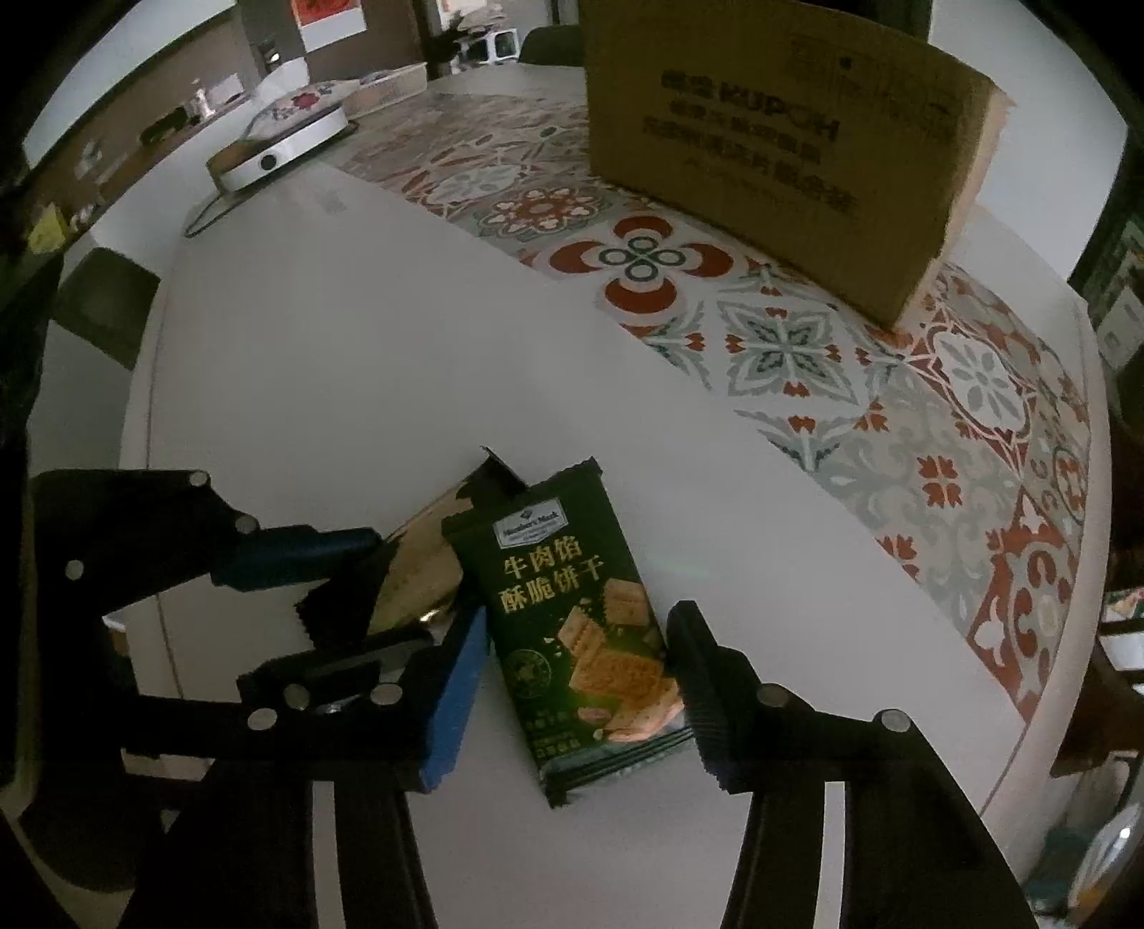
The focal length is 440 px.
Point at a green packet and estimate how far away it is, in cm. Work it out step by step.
Position in the image: (578, 640)
Opposite edges: (500, 661), (648, 603)
Apparent size = √((648 - 500)² + (661 - 603)²) = 159 px
True size ≈ 4.2 cm
Depth = focal length × true size / apparent size = 440 × 4.2 / 159 = 11.6 cm
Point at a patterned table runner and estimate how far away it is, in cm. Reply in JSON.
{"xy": [947, 430], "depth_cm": 15.1}
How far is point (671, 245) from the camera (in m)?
0.215
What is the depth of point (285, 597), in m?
0.140
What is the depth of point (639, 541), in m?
0.141
